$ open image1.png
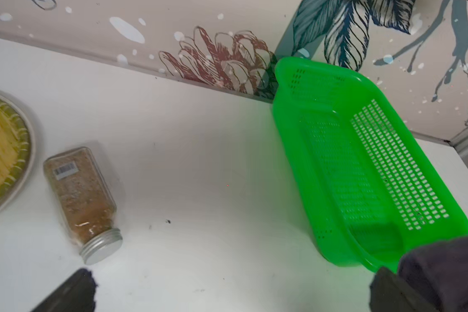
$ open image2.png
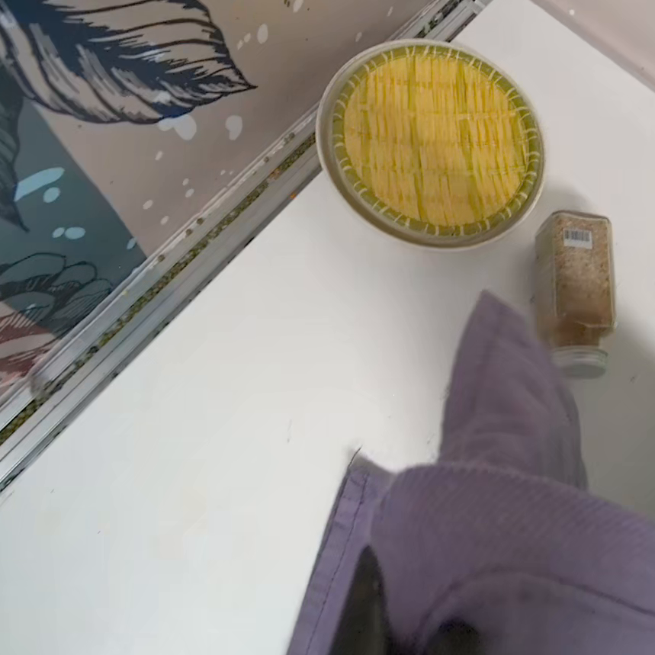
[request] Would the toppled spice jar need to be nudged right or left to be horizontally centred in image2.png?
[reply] left
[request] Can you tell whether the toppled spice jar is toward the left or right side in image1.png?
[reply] left
